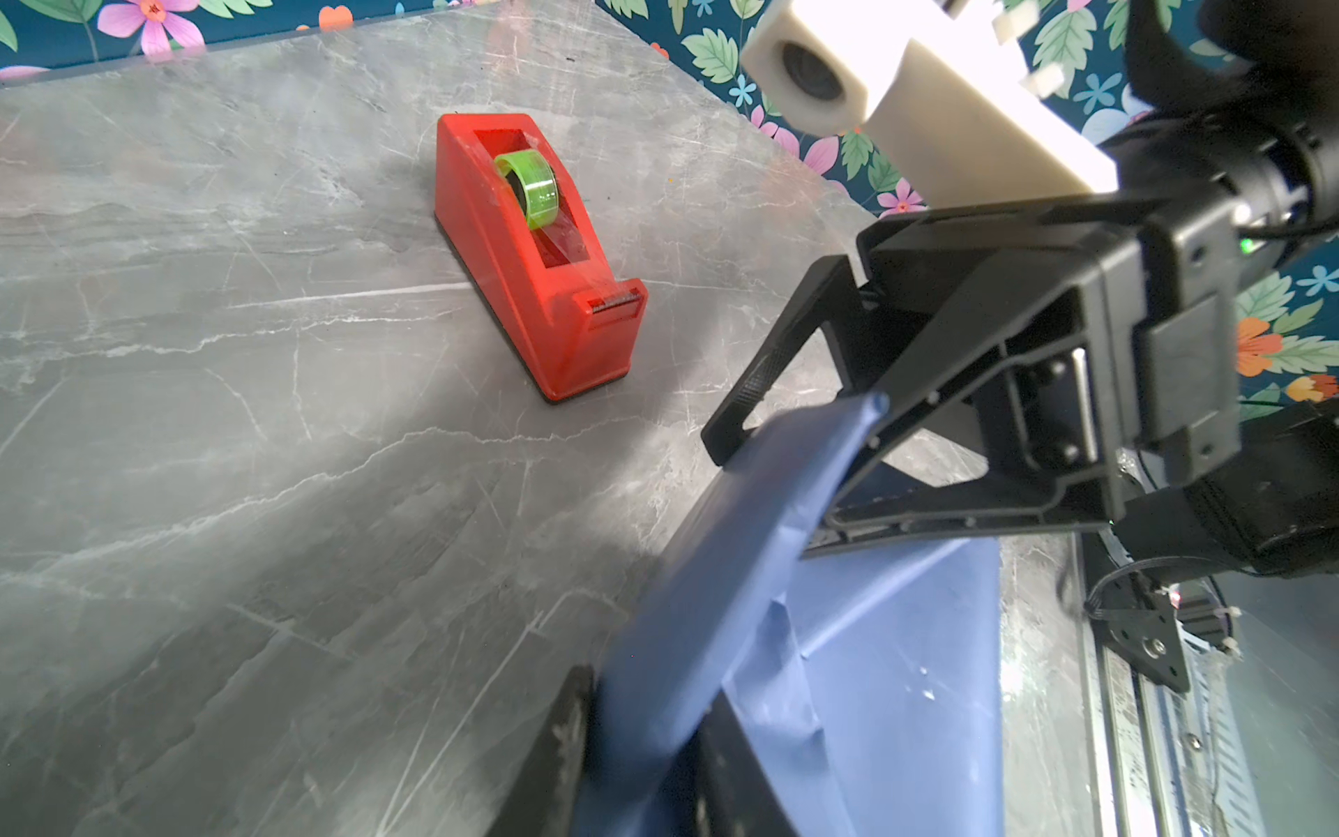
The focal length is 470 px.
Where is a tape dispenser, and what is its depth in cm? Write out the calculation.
Location: (507, 289)
Endpoints: (475, 281), (586, 213)
Apparent size = sqrt((586 - 475)**2 + (281 - 213)**2) = 130 px
Actual size ~ 7.6 cm
Depth = focal length * actual size / apparent size = 470 * 7.6 / 130 = 27.5 cm
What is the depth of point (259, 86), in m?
0.316
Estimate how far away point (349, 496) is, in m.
0.212
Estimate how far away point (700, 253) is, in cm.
39.9
